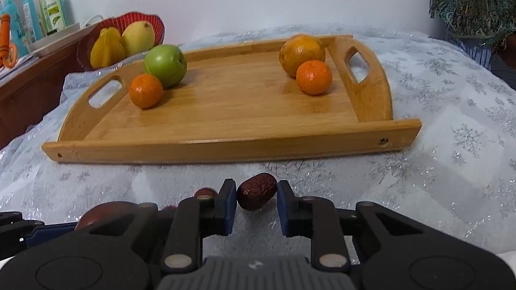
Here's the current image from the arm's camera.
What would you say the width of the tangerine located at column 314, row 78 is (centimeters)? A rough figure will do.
Around 4 cm.
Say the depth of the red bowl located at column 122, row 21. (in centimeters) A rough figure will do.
Around 60 cm.
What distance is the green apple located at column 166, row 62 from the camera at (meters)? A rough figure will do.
Around 0.31 m.
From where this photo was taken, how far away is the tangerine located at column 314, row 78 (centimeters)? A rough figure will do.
Around 25 cm.
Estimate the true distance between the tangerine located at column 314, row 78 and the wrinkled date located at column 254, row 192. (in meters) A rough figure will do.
Around 0.15 m.
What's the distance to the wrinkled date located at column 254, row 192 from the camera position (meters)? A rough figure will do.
Around 0.14 m.
